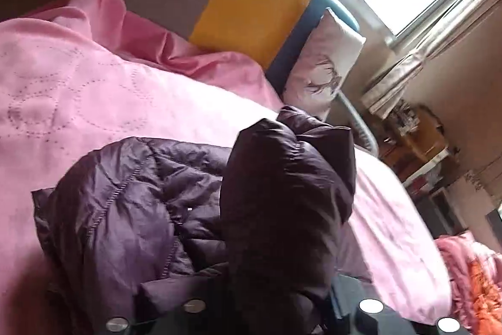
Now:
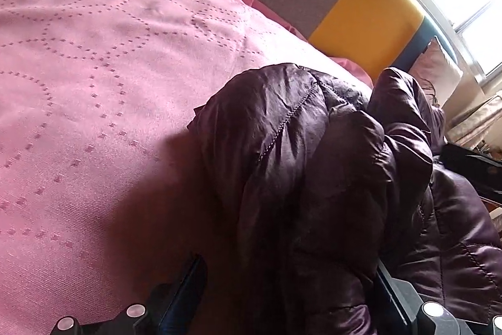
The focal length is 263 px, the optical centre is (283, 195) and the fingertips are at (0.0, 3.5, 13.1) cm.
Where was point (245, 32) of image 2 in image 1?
[58, 100]
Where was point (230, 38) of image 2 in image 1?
[39, 121]
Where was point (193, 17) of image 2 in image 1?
[9, 107]
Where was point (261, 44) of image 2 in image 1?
[73, 109]
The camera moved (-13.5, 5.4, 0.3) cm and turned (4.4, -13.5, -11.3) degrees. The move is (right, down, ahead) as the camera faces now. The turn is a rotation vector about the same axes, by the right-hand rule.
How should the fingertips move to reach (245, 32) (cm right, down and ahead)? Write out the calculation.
Match in image 1: (58, 100)
Lens distortion: too large to triangulate
Depth by eye: about 26.3 cm
Right of the camera: about -4.5 cm
Down from the camera: about -19.1 cm
Offset = (right, down, depth) - fingertips = (-4.5, -19.1, 26.3) - (0.0, 3.5, 13.1) = (-4.5, -22.6, 13.2) cm
Would the fingertips close on that exact spot? no
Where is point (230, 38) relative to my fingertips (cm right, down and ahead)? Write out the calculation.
Match in image 1: (39, 121)
Lens distortion: too large to triangulate
Depth by eye: about 23.7 cm
Right of the camera: about -5.5 cm
Down from the camera: about -16.4 cm
Offset = (right, down, depth) - fingertips = (-5.5, -16.4, 23.7) - (0.0, 3.5, 13.1) = (-5.5, -19.9, 10.6) cm
Would the fingertips close on that exact spot? no
